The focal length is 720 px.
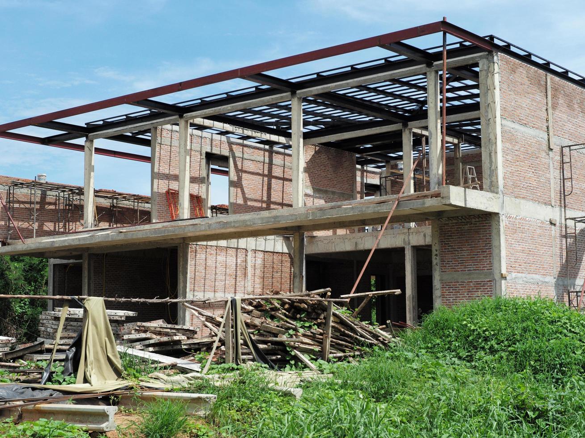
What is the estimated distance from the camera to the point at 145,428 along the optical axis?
8.97 metres

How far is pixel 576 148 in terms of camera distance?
21118 millimetres

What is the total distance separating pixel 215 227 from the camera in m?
20.9

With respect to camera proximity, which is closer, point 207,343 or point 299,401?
point 299,401

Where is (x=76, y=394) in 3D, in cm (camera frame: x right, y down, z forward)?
(-309, 252, 1027)

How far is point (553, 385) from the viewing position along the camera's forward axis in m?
12.3

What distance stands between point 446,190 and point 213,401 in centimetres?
818

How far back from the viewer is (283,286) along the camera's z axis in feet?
85.7

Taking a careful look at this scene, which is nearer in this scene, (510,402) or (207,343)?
(510,402)

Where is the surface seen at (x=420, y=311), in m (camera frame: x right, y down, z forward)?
(5.78, 4.16, 32.19)

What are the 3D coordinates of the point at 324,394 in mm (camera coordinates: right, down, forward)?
(459, 2541, 10340)

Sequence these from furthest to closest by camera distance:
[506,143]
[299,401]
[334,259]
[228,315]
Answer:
[334,259] → [506,143] → [228,315] → [299,401]

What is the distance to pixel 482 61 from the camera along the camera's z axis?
17.7 metres

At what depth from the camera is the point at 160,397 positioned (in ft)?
33.0

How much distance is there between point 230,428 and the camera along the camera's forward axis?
9314mm

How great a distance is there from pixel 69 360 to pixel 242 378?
2.72 meters

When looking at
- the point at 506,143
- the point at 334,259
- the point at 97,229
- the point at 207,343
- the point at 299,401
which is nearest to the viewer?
the point at 299,401

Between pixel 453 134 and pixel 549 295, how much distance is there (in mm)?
8133

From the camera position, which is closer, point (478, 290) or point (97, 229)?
point (478, 290)

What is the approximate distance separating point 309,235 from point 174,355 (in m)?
11.9

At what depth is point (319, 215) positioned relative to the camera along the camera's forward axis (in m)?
18.8

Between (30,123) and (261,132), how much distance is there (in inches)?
308

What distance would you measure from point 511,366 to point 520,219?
6082 mm
